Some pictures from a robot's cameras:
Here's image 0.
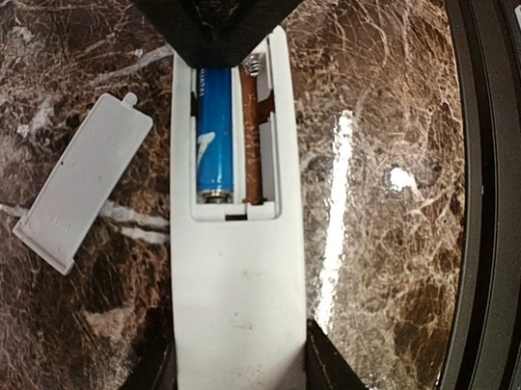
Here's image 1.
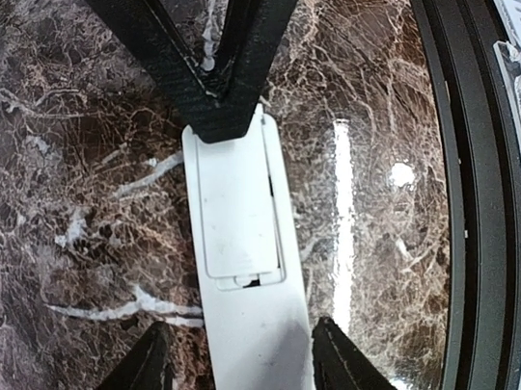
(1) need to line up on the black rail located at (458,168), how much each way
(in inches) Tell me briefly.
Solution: Jog 4.2 in right and 1.1 in up.
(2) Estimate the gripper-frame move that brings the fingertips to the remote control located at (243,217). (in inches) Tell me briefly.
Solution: 0.0 in right, 1.0 in up and 1.2 in forward in the hand's frame.
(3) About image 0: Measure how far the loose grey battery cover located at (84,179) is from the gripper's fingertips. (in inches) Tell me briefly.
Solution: 2.9 in in a straight line.
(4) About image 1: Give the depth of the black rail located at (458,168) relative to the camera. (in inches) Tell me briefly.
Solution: Close to 5.4 in.
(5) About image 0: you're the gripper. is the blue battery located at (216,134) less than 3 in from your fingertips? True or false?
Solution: true
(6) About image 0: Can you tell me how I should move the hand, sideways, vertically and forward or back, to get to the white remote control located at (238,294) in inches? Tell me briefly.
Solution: That's 0.0 in left, 0.9 in up and 0.1 in back.
